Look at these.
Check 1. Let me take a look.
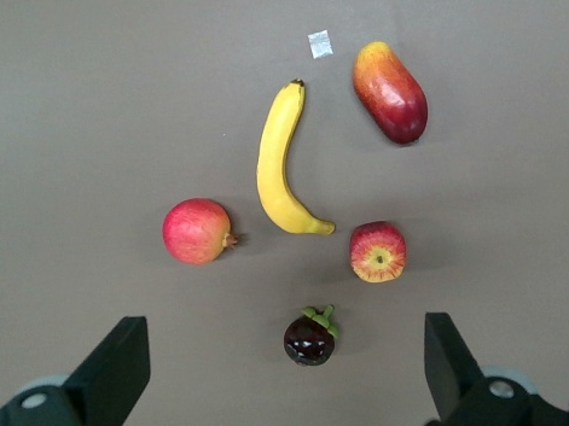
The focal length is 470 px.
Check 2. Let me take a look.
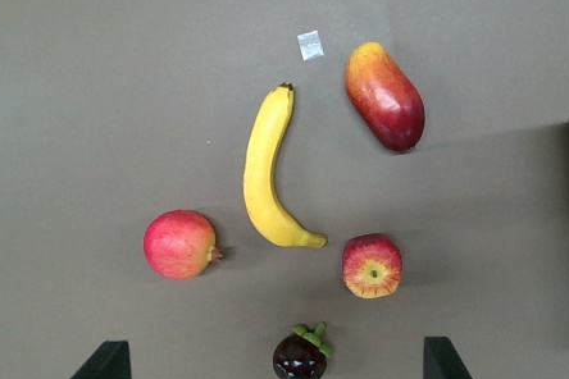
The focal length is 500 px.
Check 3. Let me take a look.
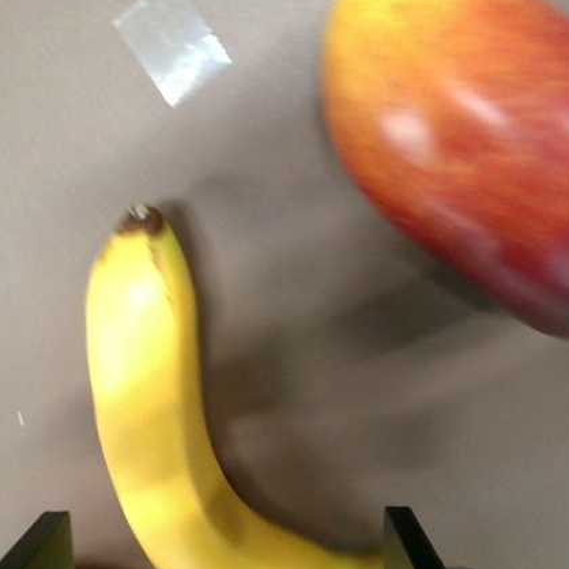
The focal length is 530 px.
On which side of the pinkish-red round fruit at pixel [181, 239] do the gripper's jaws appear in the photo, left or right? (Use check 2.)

right

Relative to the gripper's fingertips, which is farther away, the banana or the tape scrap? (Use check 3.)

tape scrap

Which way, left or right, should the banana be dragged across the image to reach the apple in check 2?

right

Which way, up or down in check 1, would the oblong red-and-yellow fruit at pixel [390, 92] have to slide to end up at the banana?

down

